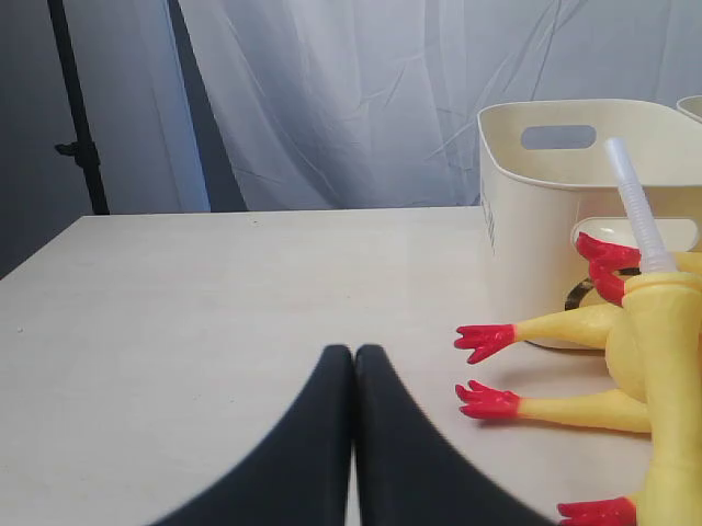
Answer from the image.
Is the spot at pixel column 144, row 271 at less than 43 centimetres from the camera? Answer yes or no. no
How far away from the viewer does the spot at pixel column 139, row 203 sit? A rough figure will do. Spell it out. one hundred ten centimetres
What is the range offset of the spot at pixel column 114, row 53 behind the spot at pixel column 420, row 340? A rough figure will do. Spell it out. fifty centimetres
